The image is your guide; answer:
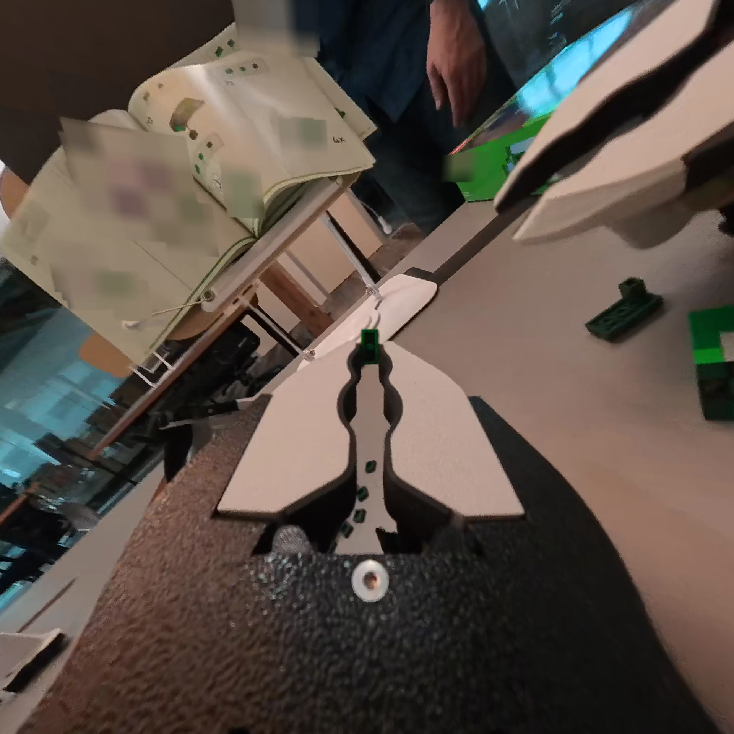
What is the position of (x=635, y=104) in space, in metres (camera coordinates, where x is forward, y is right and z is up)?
(0.128, 0.112, 0.109)

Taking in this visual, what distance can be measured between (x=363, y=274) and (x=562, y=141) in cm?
32.2

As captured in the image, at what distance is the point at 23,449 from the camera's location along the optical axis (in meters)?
3.80

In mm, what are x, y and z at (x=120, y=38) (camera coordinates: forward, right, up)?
(309, -247, 330)

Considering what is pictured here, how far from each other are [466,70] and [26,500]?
11.833 ft

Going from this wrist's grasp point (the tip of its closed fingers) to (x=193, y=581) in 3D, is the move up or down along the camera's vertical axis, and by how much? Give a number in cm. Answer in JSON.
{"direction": "down", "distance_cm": 4.6}

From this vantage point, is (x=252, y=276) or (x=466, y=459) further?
(x=252, y=276)

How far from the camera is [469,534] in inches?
2.40

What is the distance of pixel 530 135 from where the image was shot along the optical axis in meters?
0.31

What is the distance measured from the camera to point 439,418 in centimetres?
8.7

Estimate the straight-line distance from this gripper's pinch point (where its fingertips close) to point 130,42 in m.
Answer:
0.43

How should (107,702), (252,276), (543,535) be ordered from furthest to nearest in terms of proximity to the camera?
(252,276) → (543,535) → (107,702)

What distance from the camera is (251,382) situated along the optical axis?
251.6 cm

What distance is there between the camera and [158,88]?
0.30 m

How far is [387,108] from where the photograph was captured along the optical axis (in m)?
0.67

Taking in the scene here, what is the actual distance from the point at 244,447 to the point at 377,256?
144.82 inches

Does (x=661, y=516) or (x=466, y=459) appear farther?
(x=661, y=516)

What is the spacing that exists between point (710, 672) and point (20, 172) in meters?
0.56

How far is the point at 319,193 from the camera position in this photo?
340mm

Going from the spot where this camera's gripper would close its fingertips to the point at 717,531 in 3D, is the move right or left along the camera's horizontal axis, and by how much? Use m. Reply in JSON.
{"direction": "right", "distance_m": 0.118}

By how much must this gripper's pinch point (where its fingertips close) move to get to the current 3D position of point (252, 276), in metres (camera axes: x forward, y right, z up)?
(0.199, -0.128, 0.091)

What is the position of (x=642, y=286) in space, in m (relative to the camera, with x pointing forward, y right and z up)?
(0.168, 0.150, 0.044)

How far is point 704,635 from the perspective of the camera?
0.302 ft

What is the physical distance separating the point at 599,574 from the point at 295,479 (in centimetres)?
6.0

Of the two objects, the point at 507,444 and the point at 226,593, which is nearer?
the point at 226,593

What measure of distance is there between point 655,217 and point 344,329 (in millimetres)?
361

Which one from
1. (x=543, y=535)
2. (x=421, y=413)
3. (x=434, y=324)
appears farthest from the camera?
(x=434, y=324)
